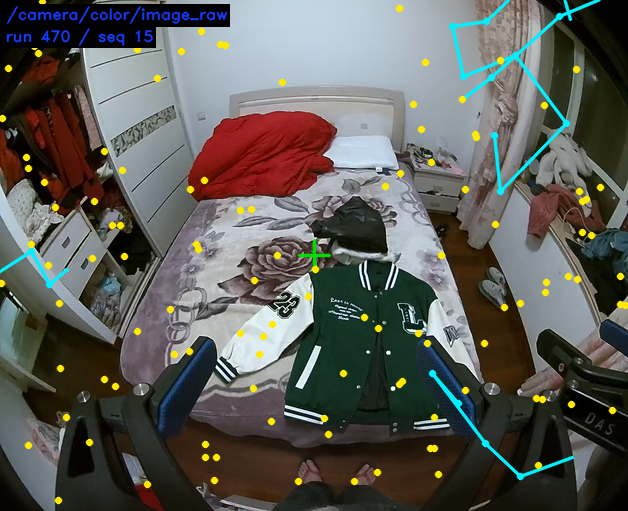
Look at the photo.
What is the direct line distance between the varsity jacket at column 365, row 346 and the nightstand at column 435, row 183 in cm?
195

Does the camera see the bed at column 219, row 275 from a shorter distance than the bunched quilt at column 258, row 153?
yes

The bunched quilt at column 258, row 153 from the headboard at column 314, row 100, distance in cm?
88

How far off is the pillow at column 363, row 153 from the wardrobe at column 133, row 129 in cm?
200

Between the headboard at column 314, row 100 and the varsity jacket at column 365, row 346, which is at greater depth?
headboard

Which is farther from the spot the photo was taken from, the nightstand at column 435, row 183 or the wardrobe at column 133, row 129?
nightstand

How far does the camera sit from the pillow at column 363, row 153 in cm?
182

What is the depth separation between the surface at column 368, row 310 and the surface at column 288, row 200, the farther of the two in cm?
47

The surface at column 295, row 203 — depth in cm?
131

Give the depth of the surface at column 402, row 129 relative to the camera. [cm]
200

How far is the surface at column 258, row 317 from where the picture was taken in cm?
85

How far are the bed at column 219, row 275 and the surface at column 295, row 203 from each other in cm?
59

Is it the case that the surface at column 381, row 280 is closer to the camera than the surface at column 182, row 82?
yes

